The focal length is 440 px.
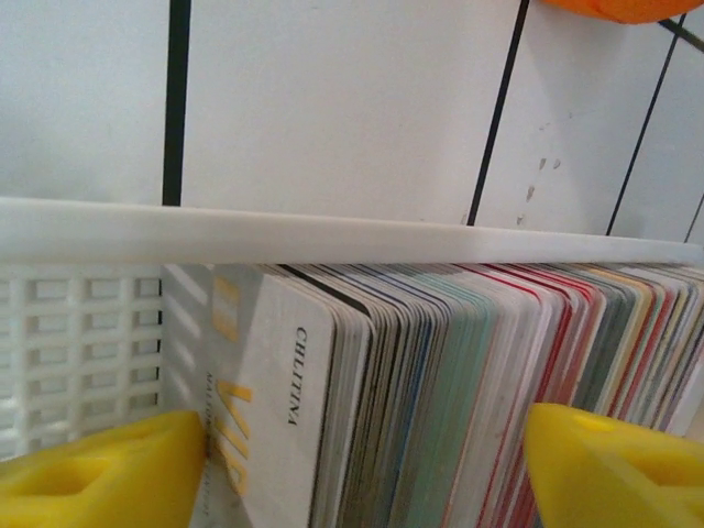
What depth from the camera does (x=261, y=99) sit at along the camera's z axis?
99 millimetres

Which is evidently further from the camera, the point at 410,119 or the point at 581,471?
the point at 410,119

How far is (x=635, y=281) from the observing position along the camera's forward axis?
0.406 ft

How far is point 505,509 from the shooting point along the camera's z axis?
4.35 inches

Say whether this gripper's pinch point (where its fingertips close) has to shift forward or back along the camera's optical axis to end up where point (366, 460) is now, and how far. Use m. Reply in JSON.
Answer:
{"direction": "back", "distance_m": 0.021}

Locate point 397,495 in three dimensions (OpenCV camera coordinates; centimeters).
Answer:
(0.9, 4.2, 8.1)

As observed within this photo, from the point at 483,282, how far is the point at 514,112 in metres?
0.079

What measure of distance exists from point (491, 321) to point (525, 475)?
0.056 meters

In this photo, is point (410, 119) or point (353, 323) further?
point (410, 119)

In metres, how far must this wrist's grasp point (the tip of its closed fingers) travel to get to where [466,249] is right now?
0.046

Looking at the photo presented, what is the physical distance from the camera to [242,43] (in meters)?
0.093

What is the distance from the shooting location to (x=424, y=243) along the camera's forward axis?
0.089 meters

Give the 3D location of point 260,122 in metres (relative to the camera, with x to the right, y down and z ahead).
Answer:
(-0.021, -0.034, 0.101)

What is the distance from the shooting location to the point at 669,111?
201 millimetres

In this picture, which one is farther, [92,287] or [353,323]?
[92,287]

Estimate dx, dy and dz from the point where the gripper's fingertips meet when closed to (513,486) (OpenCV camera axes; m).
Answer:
(0.039, 0.021, 0.016)

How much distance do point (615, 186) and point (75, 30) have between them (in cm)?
20.9

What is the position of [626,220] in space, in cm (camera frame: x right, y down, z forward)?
(13.7, -2.4, 21.5)

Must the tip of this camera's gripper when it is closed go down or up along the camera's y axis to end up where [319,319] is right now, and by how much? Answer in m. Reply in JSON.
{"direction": "up", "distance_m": 0.027}

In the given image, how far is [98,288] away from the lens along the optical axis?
3.59 inches

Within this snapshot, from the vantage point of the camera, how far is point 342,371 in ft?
0.211

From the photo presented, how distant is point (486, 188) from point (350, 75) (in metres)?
0.067

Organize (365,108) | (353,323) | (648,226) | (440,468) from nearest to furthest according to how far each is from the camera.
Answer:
1. (353,323)
2. (440,468)
3. (365,108)
4. (648,226)

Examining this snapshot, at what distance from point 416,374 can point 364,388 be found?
0.034 ft

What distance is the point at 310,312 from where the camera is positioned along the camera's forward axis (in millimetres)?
65

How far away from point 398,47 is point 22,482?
120 millimetres

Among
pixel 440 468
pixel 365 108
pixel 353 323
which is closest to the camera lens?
pixel 353 323
